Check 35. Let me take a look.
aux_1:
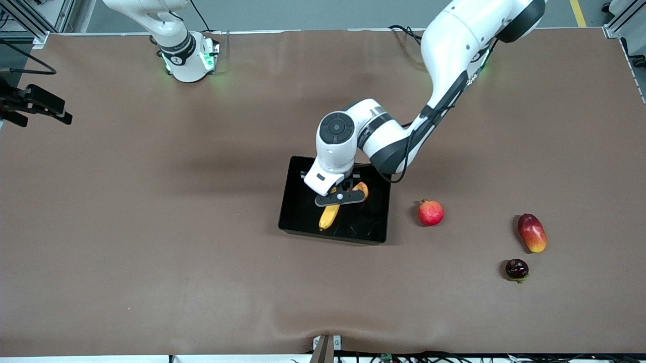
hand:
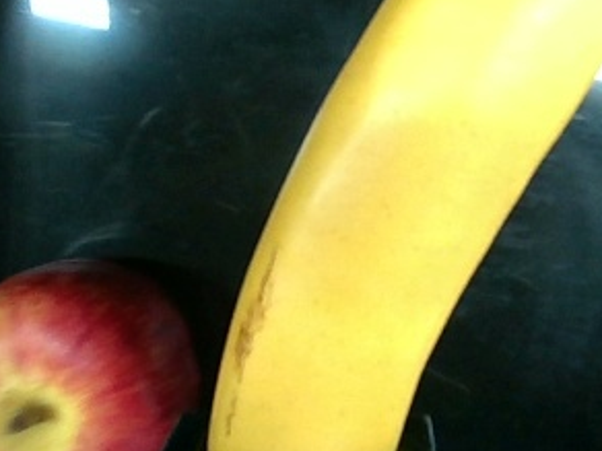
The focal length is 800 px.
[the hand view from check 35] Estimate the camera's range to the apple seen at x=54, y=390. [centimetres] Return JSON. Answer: {"answer_cm": 20.5}
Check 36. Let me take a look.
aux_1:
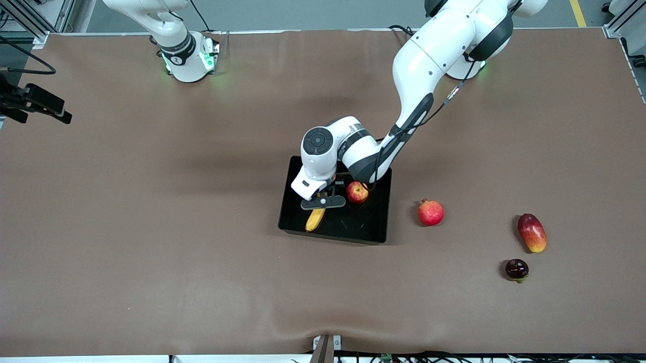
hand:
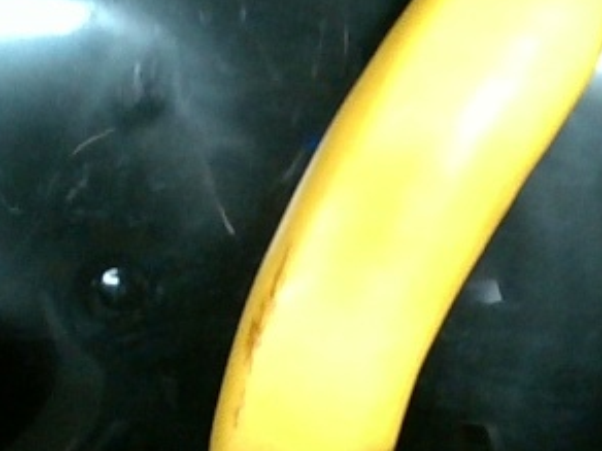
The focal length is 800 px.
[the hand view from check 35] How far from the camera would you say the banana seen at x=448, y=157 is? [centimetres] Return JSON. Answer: {"answer_cm": 11.6}
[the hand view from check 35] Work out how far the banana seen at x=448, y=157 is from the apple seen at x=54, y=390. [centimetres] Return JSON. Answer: {"answer_cm": 13.2}
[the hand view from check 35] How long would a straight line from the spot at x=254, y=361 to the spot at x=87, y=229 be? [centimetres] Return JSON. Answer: {"answer_cm": 15.1}
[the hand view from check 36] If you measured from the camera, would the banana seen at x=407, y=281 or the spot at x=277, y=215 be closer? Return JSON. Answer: {"answer": "banana seen at x=407, y=281"}
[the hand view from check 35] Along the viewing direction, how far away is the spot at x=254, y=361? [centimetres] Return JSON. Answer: {"answer_cm": 13.1}
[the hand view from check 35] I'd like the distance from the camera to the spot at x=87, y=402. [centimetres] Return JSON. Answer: {"answer_cm": 20.6}
